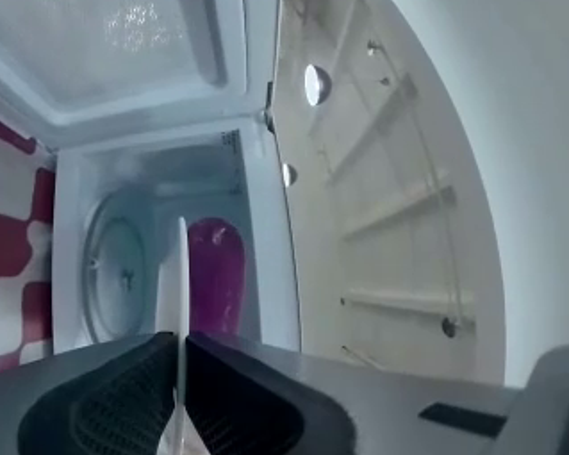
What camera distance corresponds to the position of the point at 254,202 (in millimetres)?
238

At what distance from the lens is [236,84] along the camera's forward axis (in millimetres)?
196

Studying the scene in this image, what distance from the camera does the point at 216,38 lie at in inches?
5.90

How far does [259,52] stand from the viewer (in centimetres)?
17.0

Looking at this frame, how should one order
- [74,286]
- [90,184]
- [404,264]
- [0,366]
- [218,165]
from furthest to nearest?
[404,264] → [218,165] → [90,184] → [74,286] → [0,366]

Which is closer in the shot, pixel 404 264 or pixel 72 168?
pixel 72 168

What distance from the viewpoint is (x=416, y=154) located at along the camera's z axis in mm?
3665

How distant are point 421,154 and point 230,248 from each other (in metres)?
3.986

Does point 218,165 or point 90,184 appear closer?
point 90,184

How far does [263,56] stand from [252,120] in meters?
0.078

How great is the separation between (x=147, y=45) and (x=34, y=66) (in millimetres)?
87

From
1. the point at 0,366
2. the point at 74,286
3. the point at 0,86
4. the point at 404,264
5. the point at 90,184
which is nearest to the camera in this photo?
the point at 0,86

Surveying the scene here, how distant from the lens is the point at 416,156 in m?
3.689

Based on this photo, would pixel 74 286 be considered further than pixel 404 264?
No

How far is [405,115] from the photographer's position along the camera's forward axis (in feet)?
11.729

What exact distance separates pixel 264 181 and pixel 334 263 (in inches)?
226.65

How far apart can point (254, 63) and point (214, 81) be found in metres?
0.035

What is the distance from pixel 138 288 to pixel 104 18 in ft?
1.144

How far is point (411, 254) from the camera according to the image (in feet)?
13.689

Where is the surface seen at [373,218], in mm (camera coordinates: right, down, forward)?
(1566, -141, 5000)

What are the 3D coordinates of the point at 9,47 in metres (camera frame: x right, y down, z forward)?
(-0.165, -0.119, 0.088)

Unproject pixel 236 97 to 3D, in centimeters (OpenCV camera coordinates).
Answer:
(-3.5, -10.9, 21.0)

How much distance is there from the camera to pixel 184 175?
39.5 cm
